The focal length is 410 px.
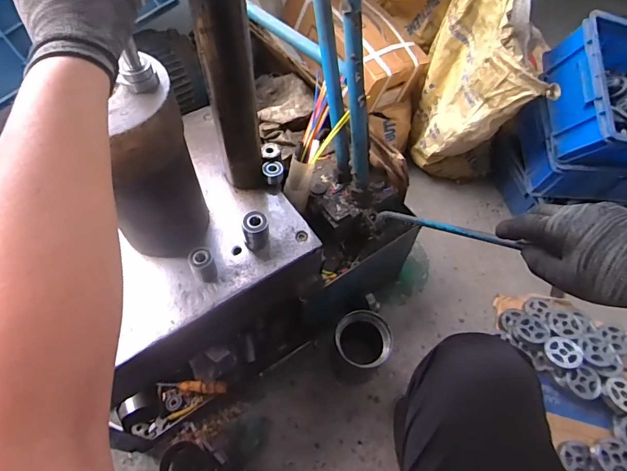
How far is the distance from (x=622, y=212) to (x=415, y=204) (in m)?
0.935

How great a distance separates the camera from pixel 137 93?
0.443 m

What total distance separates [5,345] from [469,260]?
109.0 centimetres

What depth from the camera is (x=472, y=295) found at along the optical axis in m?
1.095

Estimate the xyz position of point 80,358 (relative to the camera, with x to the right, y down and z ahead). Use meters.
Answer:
(-0.126, 0.067, 0.221)

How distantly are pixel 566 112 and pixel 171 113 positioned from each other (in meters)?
0.922

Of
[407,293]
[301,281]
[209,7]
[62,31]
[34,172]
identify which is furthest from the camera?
[407,293]

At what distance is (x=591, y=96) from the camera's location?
87.0 centimetres

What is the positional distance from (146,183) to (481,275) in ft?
2.968

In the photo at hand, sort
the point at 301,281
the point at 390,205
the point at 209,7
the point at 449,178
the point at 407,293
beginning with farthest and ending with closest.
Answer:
the point at 449,178
the point at 407,293
the point at 390,205
the point at 301,281
the point at 209,7

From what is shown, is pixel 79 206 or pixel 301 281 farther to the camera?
pixel 301 281

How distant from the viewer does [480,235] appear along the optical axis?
0.534 metres

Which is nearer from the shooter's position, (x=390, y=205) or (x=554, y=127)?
(x=390, y=205)

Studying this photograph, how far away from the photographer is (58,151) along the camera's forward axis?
25.0 cm

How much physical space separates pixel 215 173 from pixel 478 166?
908 millimetres

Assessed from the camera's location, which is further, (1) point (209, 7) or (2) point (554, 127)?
(2) point (554, 127)

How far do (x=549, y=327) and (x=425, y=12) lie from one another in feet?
3.004

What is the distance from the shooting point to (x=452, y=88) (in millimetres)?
1059

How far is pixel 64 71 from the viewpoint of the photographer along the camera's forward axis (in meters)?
0.270

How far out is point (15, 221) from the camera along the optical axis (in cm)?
22.2

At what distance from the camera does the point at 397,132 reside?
3.973ft

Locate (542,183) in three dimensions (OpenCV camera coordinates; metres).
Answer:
(0.601, -0.137, 1.065)

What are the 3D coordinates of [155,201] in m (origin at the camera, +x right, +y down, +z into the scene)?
(-0.205, -0.044, 0.528)
